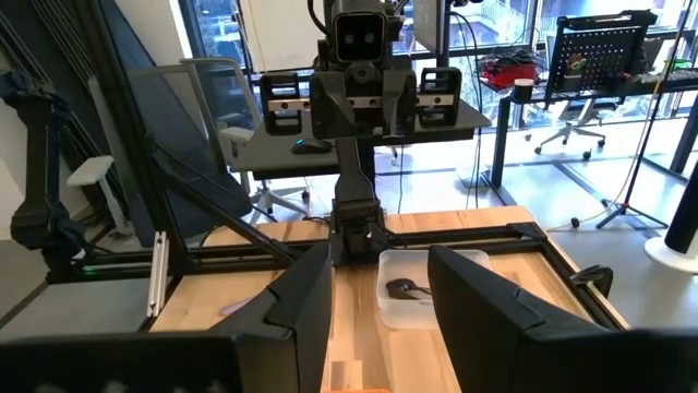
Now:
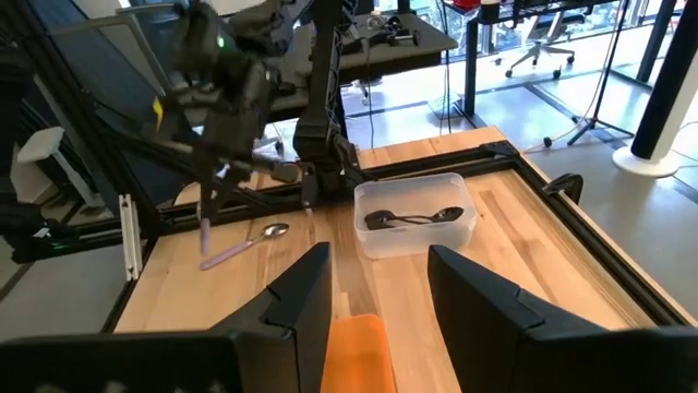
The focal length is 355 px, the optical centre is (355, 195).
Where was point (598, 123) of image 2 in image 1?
[629, 210]
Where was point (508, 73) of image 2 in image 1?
[537, 150]
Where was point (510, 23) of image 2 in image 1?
[542, 104]
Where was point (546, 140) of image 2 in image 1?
[574, 220]
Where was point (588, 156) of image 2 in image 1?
[618, 242]
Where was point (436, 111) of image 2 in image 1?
[463, 179]
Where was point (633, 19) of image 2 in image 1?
[666, 110]
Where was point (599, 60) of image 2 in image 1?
[631, 147]
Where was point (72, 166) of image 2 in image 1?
[112, 193]
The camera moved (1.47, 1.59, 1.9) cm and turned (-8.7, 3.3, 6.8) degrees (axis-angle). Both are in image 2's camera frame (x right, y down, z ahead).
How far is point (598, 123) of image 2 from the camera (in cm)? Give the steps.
Same point in image 1: (629, 210)
Lens distortion: small
With the camera's turn undone = (629, 210) rotated by (8.7, -3.3, -6.8) degrees = (597, 126)
Parallax in y = 126 - 123 = 3 px, too small to triangulate
Estimated depth ≈ 236.8 cm
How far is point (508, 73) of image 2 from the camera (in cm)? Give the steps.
Same point in image 1: (537, 150)
Lens distortion: small
With the camera's turn undone = (537, 150) rotated by (8.7, -3.3, -6.8) degrees = (508, 75)
Parallax in y = 75 - 73 = 2 px, too small to triangulate
Estimated depth ≈ 318.7 cm
